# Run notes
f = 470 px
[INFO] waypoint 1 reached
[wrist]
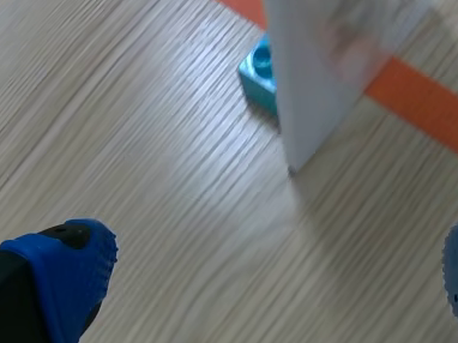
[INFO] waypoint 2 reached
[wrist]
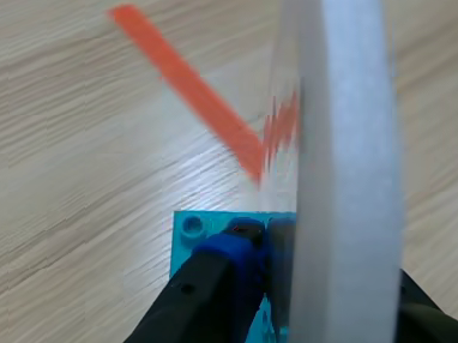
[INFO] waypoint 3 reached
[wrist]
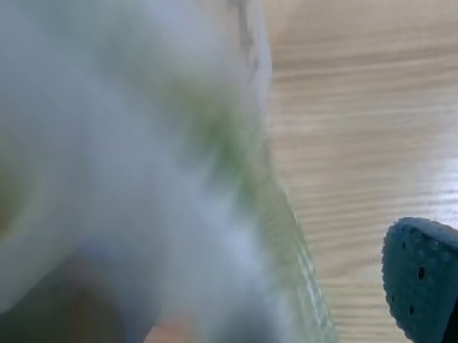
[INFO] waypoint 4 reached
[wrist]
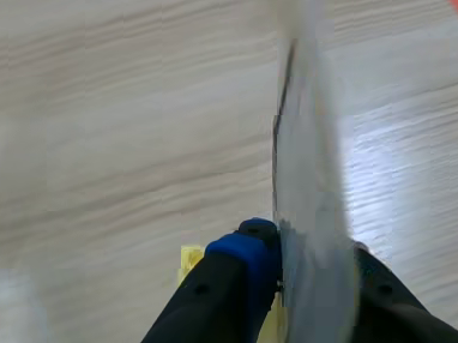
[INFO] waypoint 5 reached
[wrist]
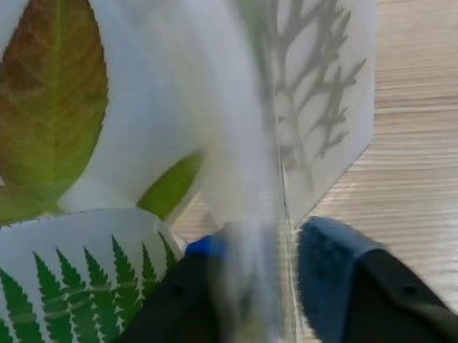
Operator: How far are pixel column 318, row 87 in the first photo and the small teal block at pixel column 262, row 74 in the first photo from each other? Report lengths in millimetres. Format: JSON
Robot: {"answer_mm": 42}
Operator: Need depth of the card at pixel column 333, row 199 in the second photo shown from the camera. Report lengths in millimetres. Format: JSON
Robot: {"answer_mm": 72}
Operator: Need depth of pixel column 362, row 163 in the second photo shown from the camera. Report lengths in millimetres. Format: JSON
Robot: {"answer_mm": 71}
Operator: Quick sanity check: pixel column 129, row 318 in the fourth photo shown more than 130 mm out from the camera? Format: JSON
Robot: {"answer": true}
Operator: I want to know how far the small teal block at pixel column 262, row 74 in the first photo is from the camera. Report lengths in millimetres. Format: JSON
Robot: {"answer_mm": 180}
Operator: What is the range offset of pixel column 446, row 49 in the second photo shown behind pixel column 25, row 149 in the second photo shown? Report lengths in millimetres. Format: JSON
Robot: {"answer_mm": 69}
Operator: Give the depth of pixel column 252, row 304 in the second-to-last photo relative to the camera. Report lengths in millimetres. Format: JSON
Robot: {"answer_mm": 112}
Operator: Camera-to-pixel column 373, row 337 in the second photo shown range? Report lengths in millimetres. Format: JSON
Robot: {"answer_mm": 70}
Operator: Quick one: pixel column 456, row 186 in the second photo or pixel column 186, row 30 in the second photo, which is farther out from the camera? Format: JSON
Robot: {"answer": "pixel column 186, row 30 in the second photo"}
